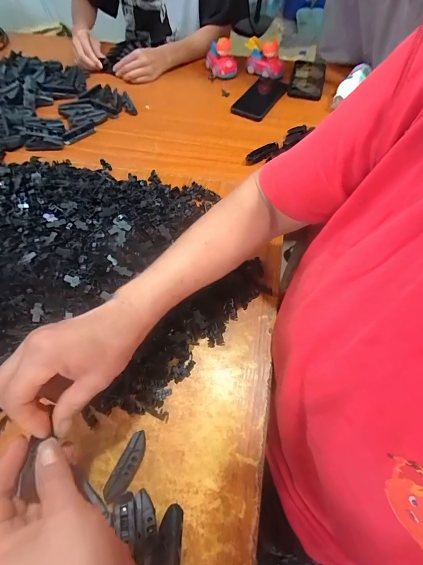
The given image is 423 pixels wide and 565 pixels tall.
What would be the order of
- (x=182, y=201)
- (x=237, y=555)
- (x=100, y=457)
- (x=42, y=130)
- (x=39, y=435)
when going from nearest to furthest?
(x=39, y=435) < (x=237, y=555) < (x=100, y=457) < (x=182, y=201) < (x=42, y=130)

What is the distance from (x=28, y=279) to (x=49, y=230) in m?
0.09

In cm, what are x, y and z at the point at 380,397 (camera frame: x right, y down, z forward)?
(12.5, 8.5, 21.6)

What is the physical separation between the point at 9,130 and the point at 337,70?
31.33 inches

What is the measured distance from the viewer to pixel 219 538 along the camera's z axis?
1.009ft

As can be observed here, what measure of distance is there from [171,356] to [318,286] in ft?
0.71

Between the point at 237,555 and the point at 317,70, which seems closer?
the point at 237,555

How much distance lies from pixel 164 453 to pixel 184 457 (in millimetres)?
25

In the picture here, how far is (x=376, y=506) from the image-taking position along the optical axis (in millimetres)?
217

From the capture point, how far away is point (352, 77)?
697mm

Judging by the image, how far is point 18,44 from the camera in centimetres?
94.8

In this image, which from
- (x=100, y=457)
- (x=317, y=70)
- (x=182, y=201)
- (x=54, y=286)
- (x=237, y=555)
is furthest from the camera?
(x=317, y=70)

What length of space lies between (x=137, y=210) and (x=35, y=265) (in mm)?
166

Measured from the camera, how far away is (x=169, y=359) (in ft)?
1.31

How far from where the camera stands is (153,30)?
0.98 m

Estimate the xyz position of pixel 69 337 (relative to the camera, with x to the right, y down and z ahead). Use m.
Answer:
(-0.113, 0.044, 0.239)

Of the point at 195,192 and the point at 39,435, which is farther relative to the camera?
the point at 195,192

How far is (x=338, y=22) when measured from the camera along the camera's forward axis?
0.76m

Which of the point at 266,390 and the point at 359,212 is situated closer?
the point at 359,212

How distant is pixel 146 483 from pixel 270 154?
1.937 ft

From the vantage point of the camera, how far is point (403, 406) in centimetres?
20.1

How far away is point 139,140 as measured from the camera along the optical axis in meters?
0.64

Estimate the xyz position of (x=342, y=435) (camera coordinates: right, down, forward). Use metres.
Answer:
(0.110, 0.128, 0.245)
